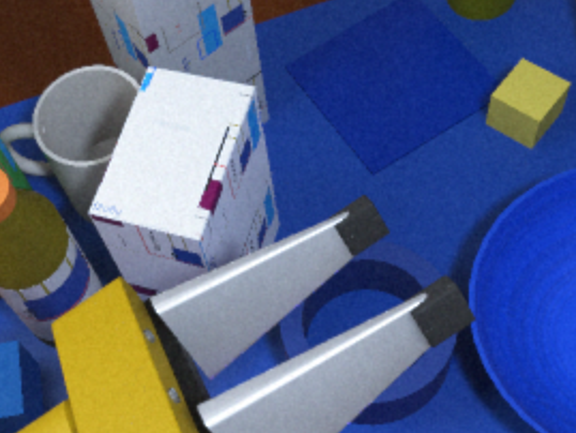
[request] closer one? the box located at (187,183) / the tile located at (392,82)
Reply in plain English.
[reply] The box is closer.
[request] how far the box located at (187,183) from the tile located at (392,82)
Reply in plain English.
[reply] approx 10.2 inches
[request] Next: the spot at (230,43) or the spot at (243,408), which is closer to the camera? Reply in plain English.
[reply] It's the spot at (243,408).
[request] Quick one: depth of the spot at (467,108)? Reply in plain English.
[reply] Approximately 28.0 inches.
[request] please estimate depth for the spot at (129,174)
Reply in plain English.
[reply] 20.3 inches or so.
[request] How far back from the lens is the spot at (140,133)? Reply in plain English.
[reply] Depth: 20.7 inches.
